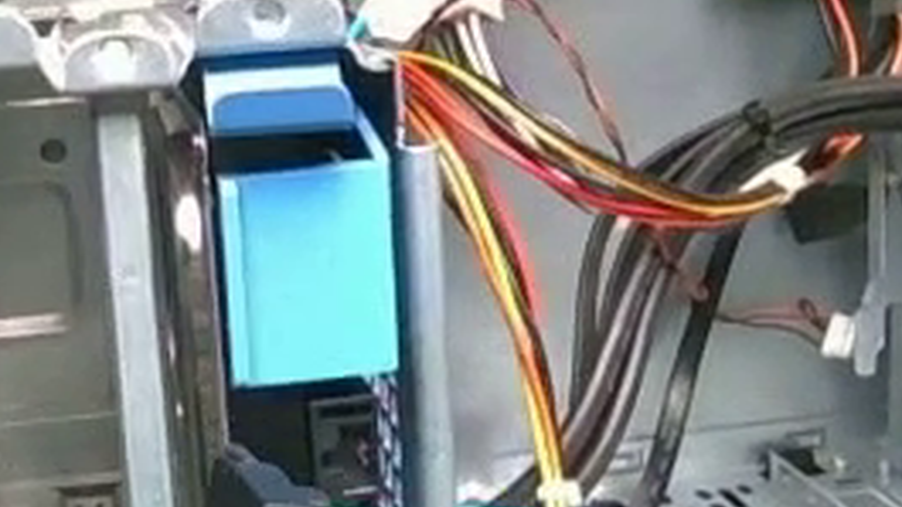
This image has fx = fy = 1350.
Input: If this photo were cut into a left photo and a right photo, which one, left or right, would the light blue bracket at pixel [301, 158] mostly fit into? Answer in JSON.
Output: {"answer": "left"}
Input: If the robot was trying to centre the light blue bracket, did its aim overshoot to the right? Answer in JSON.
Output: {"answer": "yes"}
